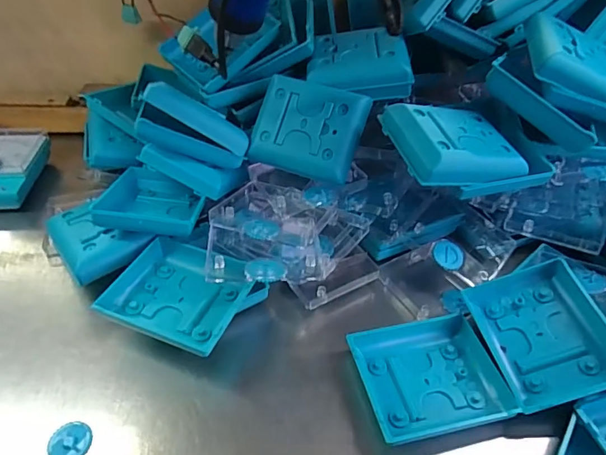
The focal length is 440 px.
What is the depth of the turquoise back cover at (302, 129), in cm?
44.7
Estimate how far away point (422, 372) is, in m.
0.36
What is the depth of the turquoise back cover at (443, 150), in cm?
39.7
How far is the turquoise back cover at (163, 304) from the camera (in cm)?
39.7
